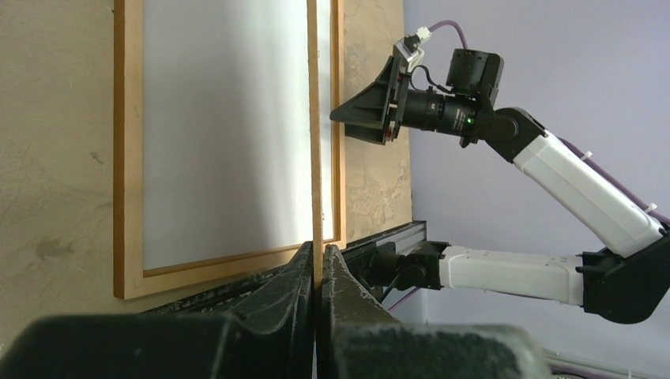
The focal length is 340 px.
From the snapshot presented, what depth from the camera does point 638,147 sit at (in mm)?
642

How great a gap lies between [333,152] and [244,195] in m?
0.20

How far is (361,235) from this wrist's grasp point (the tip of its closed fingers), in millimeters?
493

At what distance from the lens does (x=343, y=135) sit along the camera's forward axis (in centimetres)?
56.5

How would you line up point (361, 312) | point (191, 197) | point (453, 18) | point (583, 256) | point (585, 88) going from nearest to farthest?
point (361, 312)
point (191, 197)
point (583, 256)
point (585, 88)
point (453, 18)

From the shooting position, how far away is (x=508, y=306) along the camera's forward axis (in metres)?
0.79

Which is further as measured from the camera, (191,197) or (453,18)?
(453,18)

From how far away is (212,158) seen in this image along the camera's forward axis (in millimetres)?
371

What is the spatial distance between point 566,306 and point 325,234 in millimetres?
572

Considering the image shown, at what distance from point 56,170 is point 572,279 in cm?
56.8

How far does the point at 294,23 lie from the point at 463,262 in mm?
437

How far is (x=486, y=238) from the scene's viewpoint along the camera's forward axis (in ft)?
2.67

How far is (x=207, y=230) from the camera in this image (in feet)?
1.20

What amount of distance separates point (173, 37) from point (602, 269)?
559 millimetres

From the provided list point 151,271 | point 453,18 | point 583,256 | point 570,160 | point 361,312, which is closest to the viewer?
point 361,312

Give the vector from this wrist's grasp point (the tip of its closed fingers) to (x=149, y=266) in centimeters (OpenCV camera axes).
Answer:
(-16.9, 4.4, 16.5)

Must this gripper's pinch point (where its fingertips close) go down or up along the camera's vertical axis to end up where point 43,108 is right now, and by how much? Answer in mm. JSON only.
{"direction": "up", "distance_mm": 87}

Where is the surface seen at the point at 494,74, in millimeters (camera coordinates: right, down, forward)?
(209, -159, 454)

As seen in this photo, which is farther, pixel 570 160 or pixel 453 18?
pixel 453 18

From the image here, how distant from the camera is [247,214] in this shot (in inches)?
16.17

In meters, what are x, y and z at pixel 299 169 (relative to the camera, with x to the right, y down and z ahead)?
(-0.058, -0.034, 0.492)

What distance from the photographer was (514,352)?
1.24 inches

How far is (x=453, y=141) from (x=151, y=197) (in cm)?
70.5

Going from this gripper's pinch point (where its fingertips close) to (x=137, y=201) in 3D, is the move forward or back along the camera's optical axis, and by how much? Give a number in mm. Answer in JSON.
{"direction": "forward", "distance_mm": 157}

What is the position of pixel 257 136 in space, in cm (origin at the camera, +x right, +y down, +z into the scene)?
(-10.3, -7.1, 42.5)

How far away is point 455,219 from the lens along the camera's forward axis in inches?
33.62
